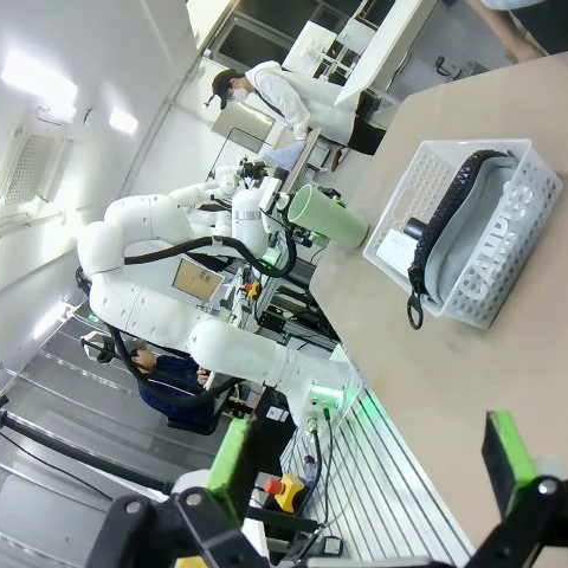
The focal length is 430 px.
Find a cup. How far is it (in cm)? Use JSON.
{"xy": [315, 212], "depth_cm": 89.1}
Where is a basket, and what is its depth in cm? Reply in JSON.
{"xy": [520, 215], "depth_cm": 43.3}
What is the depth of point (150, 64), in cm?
355.2
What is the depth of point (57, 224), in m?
3.184
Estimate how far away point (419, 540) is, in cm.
58.9
